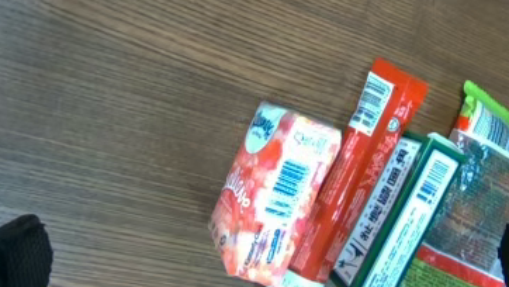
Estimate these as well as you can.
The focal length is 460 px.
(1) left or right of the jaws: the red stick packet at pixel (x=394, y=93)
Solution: right
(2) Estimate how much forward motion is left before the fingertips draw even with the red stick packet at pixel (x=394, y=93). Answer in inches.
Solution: 6.0
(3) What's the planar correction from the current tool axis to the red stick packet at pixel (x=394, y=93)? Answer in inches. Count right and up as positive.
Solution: (2.6, -1.8)
